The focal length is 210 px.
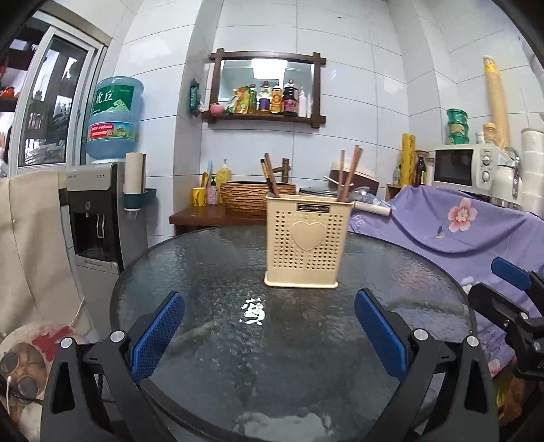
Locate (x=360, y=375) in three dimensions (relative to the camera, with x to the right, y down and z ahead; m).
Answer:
(0.096, 0.165, 0.170)

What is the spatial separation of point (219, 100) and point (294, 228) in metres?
1.265

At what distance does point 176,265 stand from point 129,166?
543 millimetres

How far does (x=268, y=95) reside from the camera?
1147mm

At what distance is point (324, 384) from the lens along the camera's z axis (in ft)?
0.537

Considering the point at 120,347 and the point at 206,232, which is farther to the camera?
the point at 206,232

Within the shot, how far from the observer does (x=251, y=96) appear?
114.0cm

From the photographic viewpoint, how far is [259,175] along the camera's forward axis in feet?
4.358

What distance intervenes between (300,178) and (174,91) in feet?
2.986

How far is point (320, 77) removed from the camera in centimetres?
116.0

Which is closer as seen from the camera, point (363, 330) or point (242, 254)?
point (363, 330)

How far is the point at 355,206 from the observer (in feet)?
3.043

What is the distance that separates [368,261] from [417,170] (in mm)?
911

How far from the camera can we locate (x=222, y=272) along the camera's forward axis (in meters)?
0.410

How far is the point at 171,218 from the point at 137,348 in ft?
3.049

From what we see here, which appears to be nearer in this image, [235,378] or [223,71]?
[235,378]

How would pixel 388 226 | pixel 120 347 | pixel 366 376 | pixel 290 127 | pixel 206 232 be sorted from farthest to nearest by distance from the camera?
pixel 290 127, pixel 388 226, pixel 206 232, pixel 366 376, pixel 120 347

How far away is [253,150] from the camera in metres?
1.293

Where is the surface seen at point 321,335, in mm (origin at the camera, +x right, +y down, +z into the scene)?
(65, 148, 241)

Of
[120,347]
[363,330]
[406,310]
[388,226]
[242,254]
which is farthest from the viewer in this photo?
[388,226]

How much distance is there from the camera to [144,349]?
0.061m

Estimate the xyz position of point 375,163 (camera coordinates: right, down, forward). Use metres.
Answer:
(0.720, -0.405, 1.327)

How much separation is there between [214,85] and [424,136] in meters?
1.453
